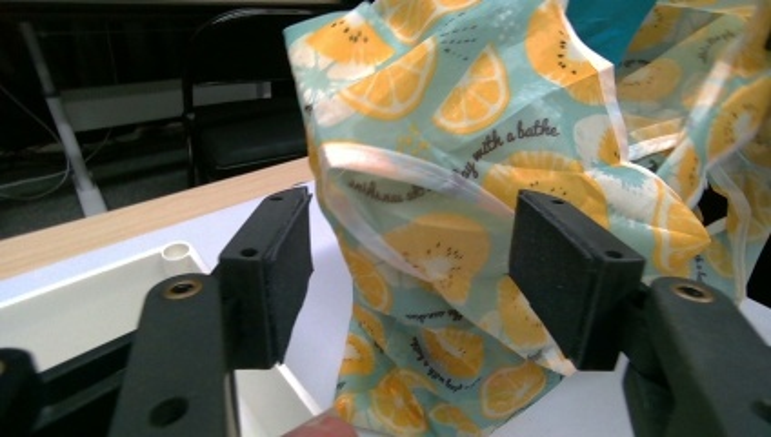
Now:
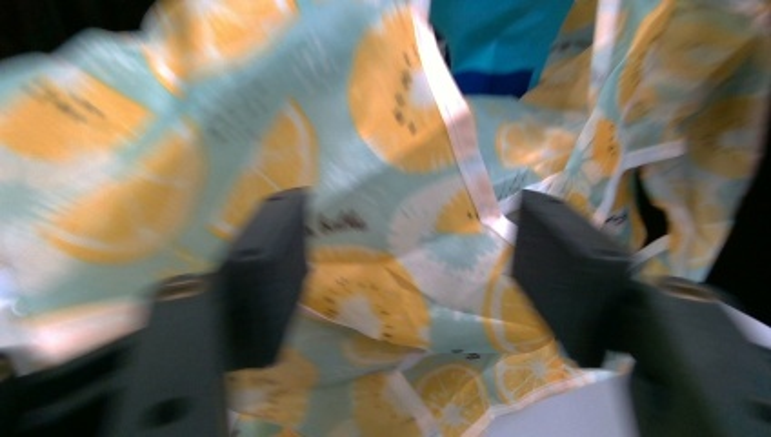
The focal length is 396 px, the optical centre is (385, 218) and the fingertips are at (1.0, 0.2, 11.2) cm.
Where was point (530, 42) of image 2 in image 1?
[615, 40]
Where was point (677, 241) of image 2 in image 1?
[735, 221]
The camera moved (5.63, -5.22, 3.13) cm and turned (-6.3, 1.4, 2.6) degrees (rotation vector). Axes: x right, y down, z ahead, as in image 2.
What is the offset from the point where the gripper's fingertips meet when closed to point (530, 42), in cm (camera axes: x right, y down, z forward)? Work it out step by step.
In image 1: (615, 40)
Lens distortion: small
Without the rotation = (615, 40) rotated by (6.3, -1.4, -2.6) degrees = (606, -23)
Shift in x = 606 − 530 = 76 px
Pixels from centre = 606 − 385 = 221 px
Depth = (focal length × move right − pixels from centre × move ahead) / shift = (396 × 5.63 − 221 × 3.13) / 76 = (2229.48 − 691.73) / 76 = 1537.75 / 76 = 20.2 cm
Right of the camera = (x − centre x) × depth / focal length = (530 − 385) × 20.2 / 396 = 7.4 cm
Down from the camera = (y − centre y) × depth / focal length = (42 − 218) × 20.2 / 396 = -9.0 cm
From the fingertips = (right, down, depth) − fingertips = (7.4, -9.0, 20.2) − (1.0, 0.2, 11.2) = (6.4, -9.2, 9.0) cm
Would closing now pinch that exact spot? no
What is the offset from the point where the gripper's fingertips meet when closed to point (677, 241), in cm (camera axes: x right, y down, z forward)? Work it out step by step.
In image 1: (735, 221)
Lens distortion: small
Without the rotation = (735, 221) rotated by (6.3, -1.4, -2.6) degrees = (719, 162)
Shift in y = 162 − 241 = -79 px
Pixels from centre = 162 − 218 = -56 px
Depth = (focal length × move down − pixels from centre × move ahead) / shift = (396 × (-5.22) − (-56) × 3.13) / (-79) = (-2067.12 − (-175.28)) / (-79) = -1891.84 / (-79) = 23.9 cm
Right of the camera ≈ 17.9 cm
Down from the camera ≈ 1.4 cm
From the fingertips = (right, down, depth) − fingertips = (17.9, 1.4, 23.9) − (1.0, 0.2, 11.2) = (16.9, 1.2, 12.7) cm
Would closing now pinch that exact spot? no
